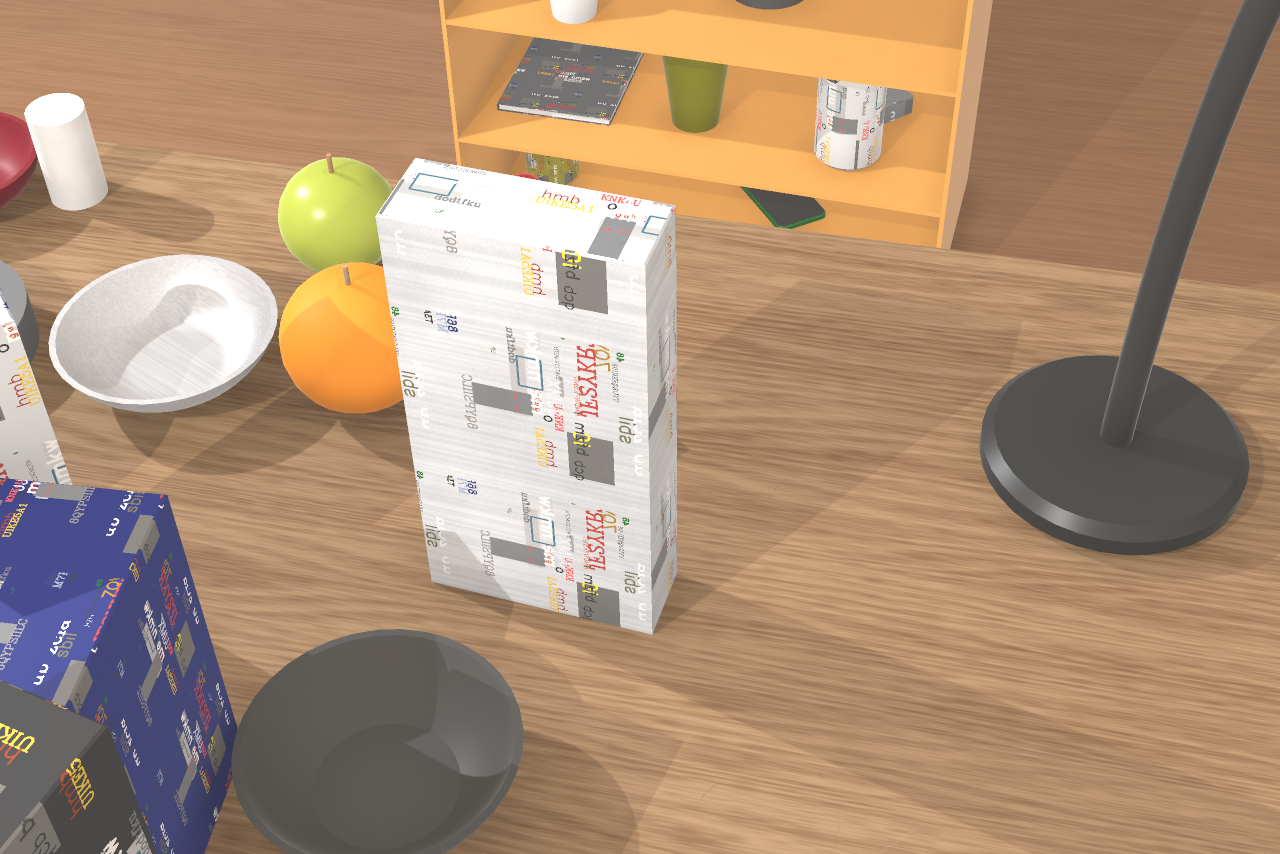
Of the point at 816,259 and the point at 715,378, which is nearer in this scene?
the point at 715,378

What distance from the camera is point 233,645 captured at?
72.5 cm

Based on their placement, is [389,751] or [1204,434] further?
[1204,434]

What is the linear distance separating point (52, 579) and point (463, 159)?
1.702 metres

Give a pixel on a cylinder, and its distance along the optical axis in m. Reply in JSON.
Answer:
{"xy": [66, 151], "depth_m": 0.909}

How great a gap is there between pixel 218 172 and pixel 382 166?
1500mm

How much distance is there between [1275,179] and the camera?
2379 mm

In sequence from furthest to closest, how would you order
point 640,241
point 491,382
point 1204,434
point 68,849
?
point 1204,434 → point 491,382 → point 640,241 → point 68,849

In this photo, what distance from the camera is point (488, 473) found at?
2.250ft

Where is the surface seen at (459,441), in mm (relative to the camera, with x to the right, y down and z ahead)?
(-69, 6, 678)

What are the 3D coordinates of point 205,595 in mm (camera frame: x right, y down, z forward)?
(-183, 71, 744)

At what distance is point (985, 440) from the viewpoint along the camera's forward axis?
2.564 feet

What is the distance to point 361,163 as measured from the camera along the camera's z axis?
875 millimetres

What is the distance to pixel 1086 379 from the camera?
0.803 m

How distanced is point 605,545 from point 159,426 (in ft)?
0.811

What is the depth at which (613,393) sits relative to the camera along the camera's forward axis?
0.633 metres

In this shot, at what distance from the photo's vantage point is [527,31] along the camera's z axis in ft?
6.714

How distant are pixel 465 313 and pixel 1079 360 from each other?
1.056 feet
